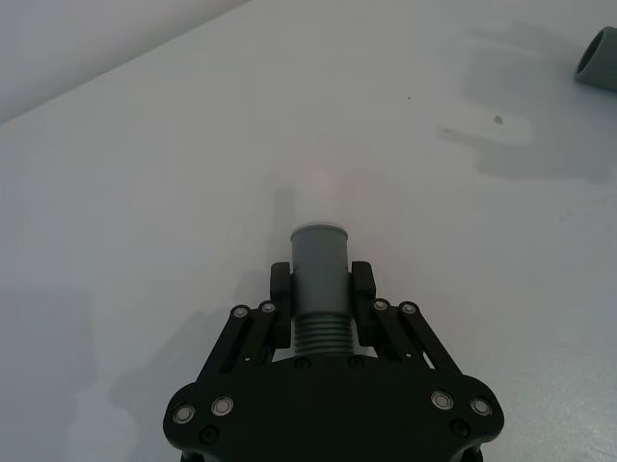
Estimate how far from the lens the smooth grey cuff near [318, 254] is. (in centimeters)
Approx. 16.4 cm.

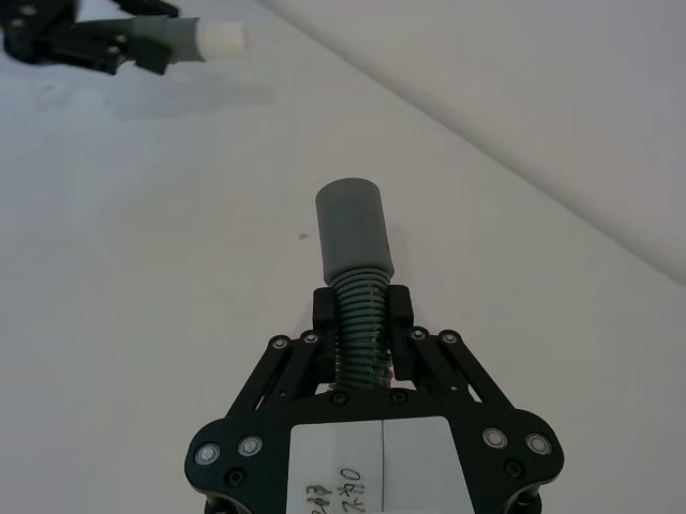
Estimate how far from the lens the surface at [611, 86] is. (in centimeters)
Approx. 25.1 cm.

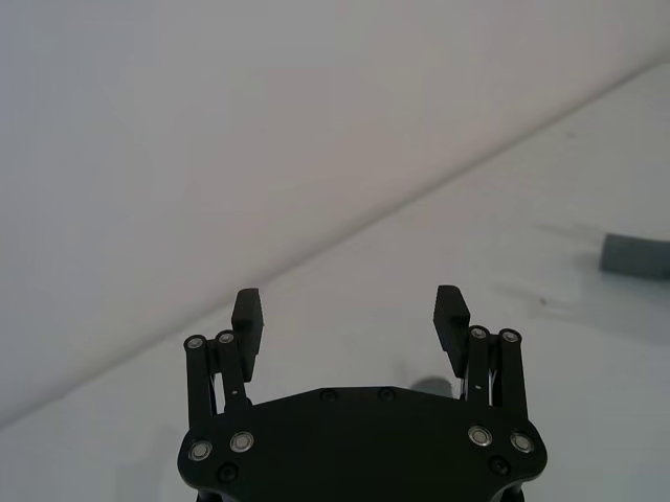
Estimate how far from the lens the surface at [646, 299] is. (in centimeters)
Approx. 28.7 cm.

